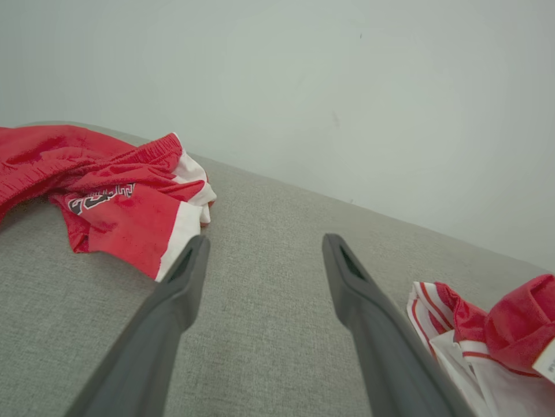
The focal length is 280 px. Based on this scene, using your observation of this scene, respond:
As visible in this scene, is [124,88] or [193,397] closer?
[193,397]

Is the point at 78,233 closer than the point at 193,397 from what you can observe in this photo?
No

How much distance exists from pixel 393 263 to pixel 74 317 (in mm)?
297

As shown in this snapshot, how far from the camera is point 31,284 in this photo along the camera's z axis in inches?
6.66

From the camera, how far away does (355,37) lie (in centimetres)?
56.3

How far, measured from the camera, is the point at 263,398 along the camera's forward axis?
0.168 m

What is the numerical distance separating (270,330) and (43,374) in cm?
13.4

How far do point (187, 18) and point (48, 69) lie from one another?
0.338m

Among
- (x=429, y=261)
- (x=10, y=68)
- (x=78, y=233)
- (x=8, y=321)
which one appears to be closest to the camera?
(x=8, y=321)

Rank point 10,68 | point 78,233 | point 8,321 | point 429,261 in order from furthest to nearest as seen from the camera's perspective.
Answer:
1. point 10,68
2. point 429,261
3. point 78,233
4. point 8,321

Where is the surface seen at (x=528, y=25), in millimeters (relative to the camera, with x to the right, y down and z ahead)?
(498, -362, 552)

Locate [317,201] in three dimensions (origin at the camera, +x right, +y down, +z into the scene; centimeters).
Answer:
(5.6, -1.0, 40.7)

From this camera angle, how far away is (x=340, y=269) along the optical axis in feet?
0.283

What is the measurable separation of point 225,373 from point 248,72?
0.573 meters

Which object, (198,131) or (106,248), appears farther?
(198,131)

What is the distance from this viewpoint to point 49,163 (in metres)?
0.199

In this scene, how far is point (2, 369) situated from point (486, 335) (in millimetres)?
306

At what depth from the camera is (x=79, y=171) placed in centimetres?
21.4

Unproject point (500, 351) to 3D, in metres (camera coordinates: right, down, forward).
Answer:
(0.151, 0.097, 0.197)

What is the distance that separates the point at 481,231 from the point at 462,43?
51.6 cm

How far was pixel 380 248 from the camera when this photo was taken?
0.341 m

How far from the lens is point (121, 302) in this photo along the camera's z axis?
180 mm

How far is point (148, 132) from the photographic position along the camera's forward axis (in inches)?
25.69
